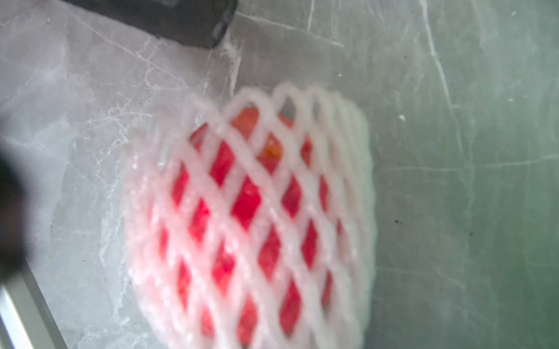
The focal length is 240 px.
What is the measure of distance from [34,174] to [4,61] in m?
0.082

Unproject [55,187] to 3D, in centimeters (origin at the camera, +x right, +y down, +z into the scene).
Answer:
(-13.1, 0.7, 13.7)

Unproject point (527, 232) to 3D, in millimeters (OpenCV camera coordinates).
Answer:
(104, 23, 107)

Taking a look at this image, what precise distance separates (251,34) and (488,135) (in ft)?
0.413

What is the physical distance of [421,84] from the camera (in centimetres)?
12.2

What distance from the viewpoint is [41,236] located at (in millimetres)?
134

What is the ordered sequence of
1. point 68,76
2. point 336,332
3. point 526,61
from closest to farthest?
point 336,332, point 526,61, point 68,76

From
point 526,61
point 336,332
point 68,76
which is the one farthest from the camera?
point 68,76

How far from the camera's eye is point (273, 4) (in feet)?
0.453

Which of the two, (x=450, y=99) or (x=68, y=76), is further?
(x=68, y=76)

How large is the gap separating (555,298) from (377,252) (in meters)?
0.069

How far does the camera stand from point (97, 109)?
0.142 meters

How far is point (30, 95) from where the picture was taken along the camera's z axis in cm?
15.0

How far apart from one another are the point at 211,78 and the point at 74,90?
0.089 metres

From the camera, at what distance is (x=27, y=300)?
13.3 centimetres

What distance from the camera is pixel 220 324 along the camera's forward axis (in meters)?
0.063

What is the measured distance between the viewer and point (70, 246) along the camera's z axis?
0.131 m

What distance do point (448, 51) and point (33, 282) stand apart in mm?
250

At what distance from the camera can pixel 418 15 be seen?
0.417ft

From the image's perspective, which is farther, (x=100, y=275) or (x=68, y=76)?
(x=68, y=76)

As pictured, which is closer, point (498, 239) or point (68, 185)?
point (498, 239)

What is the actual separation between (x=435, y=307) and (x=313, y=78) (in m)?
0.113

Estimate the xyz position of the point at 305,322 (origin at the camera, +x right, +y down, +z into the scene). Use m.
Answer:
(0.007, 0.038, 0.067)
